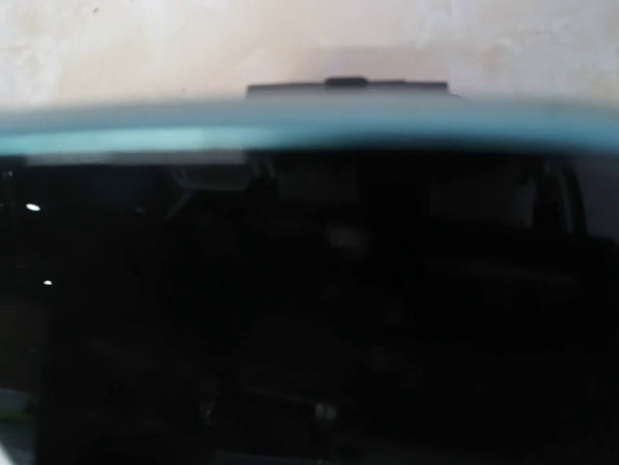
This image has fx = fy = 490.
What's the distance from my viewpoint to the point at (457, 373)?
12 cm

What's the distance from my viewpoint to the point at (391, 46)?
14 cm

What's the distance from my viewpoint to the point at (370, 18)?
14 cm

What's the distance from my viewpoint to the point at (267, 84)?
14 cm

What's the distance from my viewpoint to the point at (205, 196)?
14 cm

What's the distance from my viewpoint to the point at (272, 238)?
13 cm

